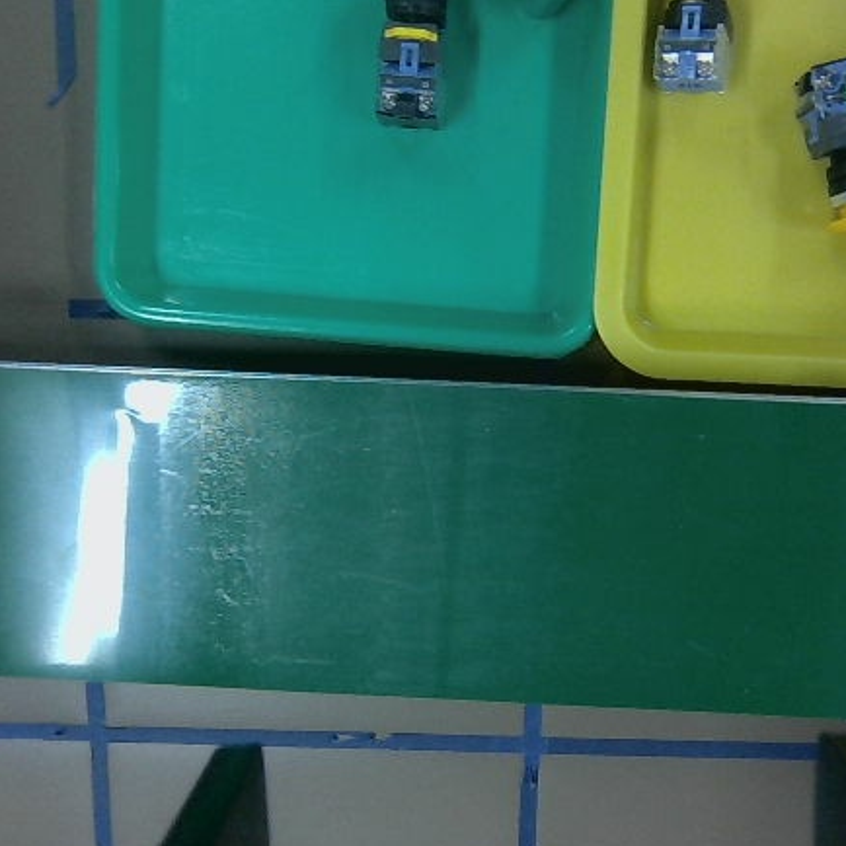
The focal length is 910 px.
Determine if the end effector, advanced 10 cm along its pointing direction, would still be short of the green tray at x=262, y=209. yes
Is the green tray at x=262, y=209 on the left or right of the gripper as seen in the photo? Left, judging by the image.
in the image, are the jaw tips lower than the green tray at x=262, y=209 Yes.
